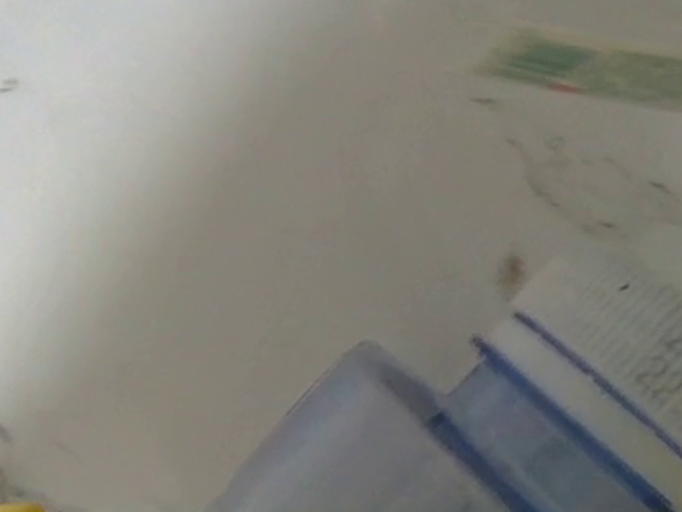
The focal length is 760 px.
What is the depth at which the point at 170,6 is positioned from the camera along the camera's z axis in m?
0.121

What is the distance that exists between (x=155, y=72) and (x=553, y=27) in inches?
2.45

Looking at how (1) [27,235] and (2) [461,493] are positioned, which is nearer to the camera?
(2) [461,493]

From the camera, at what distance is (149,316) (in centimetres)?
12.1

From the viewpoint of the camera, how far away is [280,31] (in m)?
0.120

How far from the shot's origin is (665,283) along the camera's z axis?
0.116 m

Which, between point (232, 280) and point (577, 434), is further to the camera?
point (232, 280)

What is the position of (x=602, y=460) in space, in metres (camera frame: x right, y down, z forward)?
(0.030, 0.023, 0.084)

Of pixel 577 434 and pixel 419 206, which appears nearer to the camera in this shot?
pixel 577 434

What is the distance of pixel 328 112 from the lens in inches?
4.70

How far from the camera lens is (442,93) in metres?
0.118

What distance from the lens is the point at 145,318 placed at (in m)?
0.121

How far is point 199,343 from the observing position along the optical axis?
4.76 inches

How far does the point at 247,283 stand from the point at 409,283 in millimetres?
26

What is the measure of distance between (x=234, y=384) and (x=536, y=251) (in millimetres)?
52

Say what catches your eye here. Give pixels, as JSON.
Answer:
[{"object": "clear bottle", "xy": [515, 470]}]

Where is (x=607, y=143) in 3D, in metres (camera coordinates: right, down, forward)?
(0.041, -0.017, 0.117)
